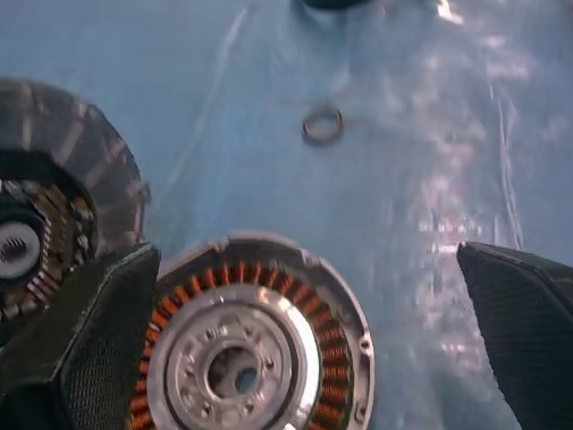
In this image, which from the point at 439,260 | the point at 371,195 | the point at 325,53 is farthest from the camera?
the point at 325,53

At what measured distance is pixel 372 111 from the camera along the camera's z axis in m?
0.22

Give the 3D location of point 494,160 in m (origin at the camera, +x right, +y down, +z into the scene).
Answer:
(0.085, -0.022, 0.189)

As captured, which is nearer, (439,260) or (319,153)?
(439,260)

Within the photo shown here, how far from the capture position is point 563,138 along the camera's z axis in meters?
0.19

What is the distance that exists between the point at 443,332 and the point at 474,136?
88 millimetres

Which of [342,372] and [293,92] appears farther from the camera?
[293,92]

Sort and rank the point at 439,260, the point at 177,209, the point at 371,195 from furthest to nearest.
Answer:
the point at 177,209, the point at 371,195, the point at 439,260

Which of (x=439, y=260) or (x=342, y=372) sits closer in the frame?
(x=342, y=372)

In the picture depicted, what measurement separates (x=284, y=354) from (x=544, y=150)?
0.438 ft

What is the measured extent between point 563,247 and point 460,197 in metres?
0.04

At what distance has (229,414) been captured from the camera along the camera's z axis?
0.444ft

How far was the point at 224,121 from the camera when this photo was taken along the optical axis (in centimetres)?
24.4

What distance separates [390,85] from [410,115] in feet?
0.07

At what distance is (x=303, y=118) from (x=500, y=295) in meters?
0.16

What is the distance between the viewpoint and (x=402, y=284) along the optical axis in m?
0.17

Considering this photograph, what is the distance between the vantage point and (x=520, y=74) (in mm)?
207

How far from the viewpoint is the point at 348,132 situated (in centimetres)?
21.7

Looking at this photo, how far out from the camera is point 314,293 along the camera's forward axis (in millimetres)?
152

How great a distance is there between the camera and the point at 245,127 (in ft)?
0.78

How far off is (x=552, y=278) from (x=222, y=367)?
10.5 centimetres

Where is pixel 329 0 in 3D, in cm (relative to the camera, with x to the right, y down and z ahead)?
(2.4, -11.9, 25.3)

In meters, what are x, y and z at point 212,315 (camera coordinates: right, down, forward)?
(-0.025, 0.035, 0.150)
